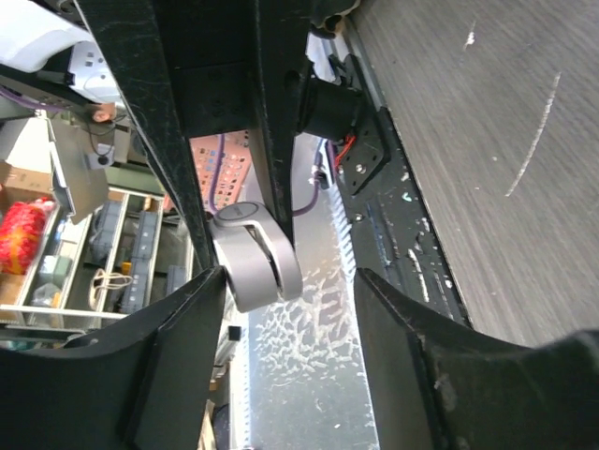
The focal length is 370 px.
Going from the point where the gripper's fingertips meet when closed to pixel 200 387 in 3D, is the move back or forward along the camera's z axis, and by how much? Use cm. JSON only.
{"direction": "back", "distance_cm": 4.0}

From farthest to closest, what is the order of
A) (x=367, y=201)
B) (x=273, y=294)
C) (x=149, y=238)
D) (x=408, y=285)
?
(x=149, y=238) → (x=367, y=201) → (x=408, y=285) → (x=273, y=294)

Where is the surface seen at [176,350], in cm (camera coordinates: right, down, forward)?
(-2.8, 2.9, 8.7)

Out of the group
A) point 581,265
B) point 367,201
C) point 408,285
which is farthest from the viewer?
point 367,201

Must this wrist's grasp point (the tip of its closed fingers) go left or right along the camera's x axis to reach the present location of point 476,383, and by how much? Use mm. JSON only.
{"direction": "right", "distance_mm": 28}

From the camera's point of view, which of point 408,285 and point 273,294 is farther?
point 408,285

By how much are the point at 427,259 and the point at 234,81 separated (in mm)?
211

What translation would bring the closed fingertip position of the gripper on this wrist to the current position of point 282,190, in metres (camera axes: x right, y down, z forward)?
(-0.003, -0.035, 0.011)

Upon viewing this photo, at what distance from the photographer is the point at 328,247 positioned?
0.455 metres

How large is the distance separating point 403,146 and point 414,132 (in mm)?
17

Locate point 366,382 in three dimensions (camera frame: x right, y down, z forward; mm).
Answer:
(67, 142, 339)

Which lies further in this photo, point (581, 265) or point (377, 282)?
point (581, 265)

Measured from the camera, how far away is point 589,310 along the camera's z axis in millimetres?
187

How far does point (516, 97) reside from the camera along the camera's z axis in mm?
248

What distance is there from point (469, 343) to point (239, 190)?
0.885 metres

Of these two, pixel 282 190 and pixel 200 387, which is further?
pixel 282 190

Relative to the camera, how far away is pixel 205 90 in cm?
16.6

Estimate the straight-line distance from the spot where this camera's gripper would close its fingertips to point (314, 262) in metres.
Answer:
0.334

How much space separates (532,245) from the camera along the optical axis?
8.69 inches

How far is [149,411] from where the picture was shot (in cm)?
7.1

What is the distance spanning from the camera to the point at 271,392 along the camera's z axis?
1.758 ft

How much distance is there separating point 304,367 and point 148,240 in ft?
12.844

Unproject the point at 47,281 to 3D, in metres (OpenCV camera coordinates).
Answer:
(-2.352, 0.499, 3.462)

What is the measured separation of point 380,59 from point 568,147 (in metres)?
0.267

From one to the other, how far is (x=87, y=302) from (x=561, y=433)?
412.5cm

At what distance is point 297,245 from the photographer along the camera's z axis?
1.785 feet

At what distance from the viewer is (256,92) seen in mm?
153
